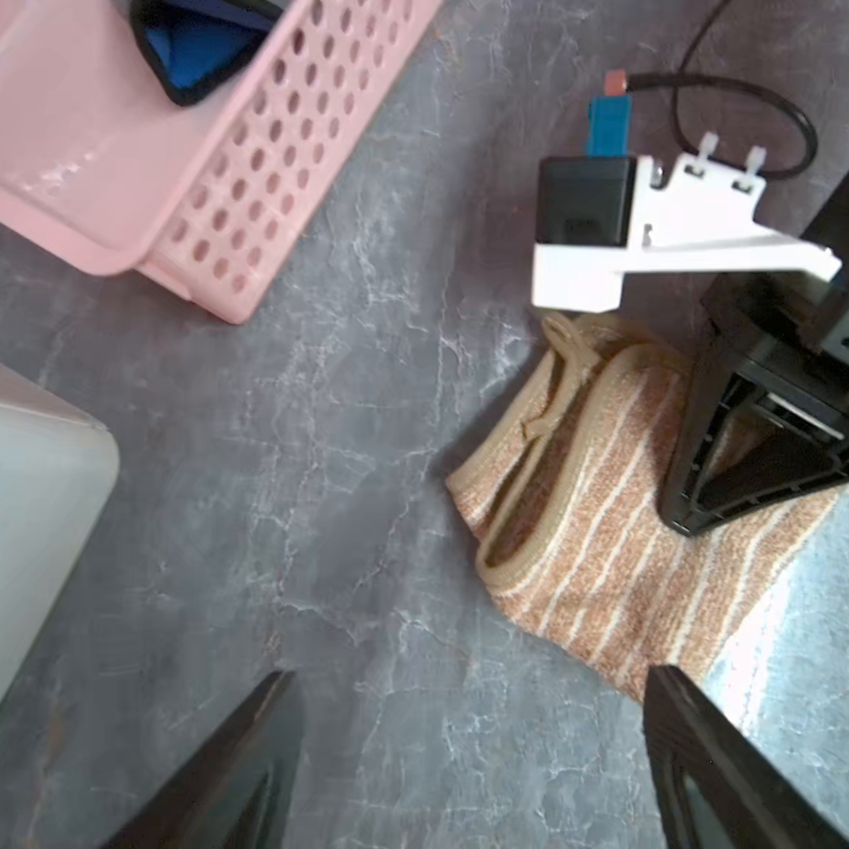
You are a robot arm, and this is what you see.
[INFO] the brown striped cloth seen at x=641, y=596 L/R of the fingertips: right
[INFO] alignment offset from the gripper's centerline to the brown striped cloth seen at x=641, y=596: 2.8 inches to the right, then 2.5 inches down
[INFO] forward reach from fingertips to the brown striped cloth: 3.3 inches
